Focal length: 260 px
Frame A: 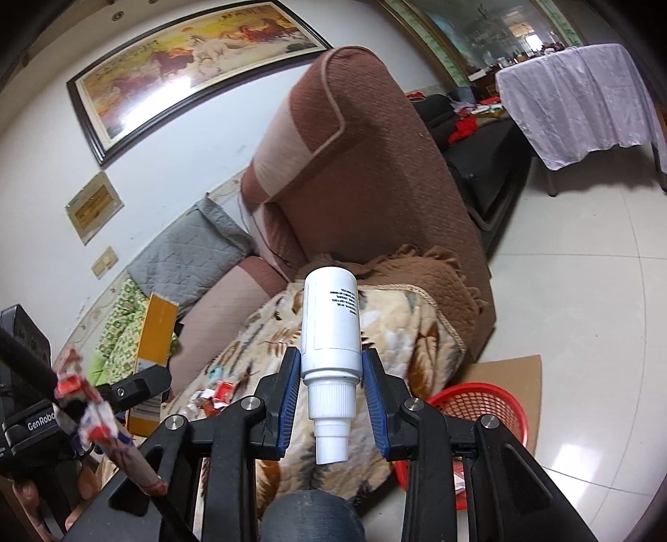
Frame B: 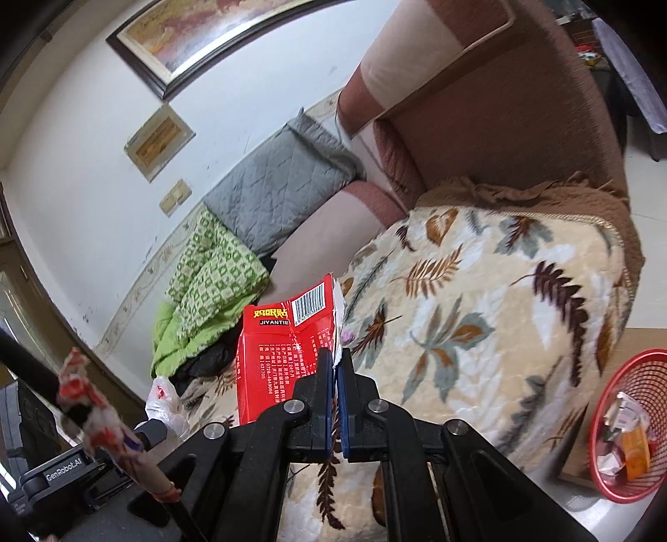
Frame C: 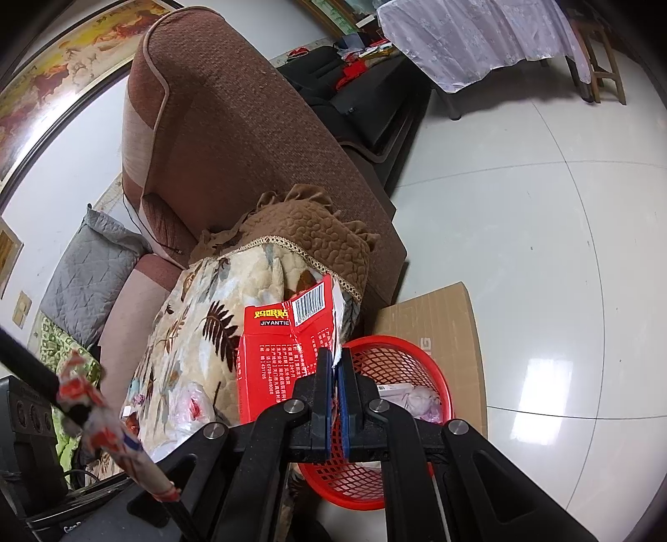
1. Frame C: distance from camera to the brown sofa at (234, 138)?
Roughly 40 centimetres from the viewpoint.
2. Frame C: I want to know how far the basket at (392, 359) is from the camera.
Around 32 centimetres.
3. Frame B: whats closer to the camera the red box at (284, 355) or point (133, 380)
The red box at (284, 355) is nearer the lens.
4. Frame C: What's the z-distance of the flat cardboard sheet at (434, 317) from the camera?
I'd say 47 centimetres.
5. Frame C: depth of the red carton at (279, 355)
Maybe 14 centimetres.
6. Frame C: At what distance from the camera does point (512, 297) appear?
Roughly 50 centimetres from the viewpoint.
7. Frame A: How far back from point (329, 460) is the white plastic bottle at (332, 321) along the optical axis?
by 3 centimetres
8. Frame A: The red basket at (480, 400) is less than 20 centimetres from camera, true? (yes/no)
no
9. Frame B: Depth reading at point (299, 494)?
It's 29 centimetres away.
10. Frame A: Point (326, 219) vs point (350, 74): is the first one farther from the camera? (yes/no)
yes
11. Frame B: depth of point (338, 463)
Somewhere near 30 centimetres.
